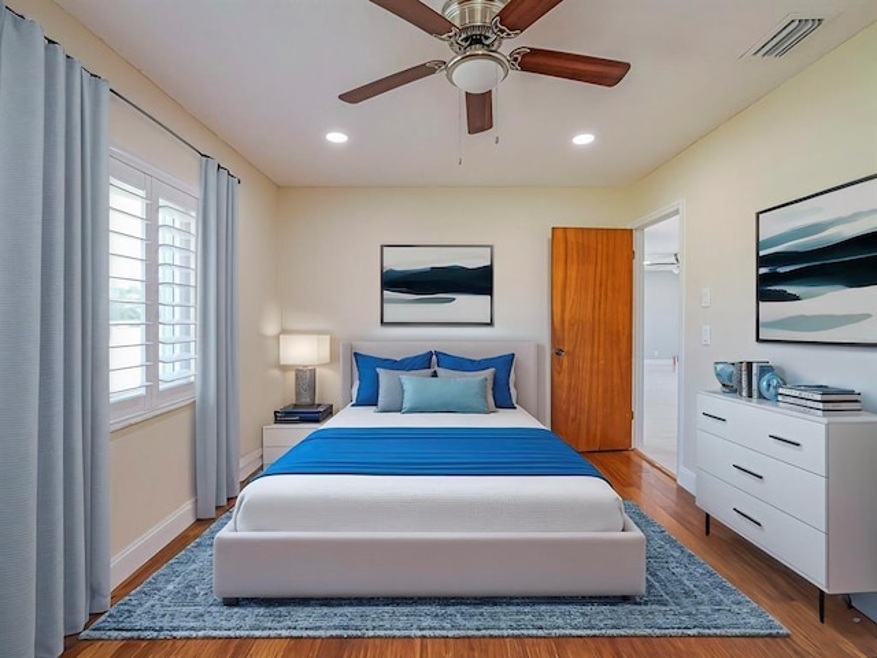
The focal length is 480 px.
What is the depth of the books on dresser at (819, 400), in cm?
207.8
